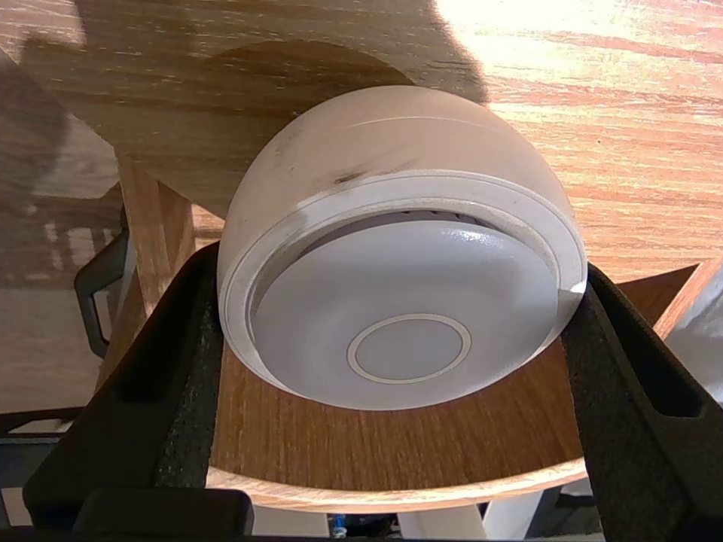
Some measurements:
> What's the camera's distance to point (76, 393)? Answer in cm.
107.9 centimetres
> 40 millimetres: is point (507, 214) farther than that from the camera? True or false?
true
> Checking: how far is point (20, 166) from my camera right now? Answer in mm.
739 millimetres
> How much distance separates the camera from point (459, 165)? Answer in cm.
8.6 centimetres
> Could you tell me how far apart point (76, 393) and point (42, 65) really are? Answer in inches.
45.5 inches
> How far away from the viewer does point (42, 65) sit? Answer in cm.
12.0 centimetres
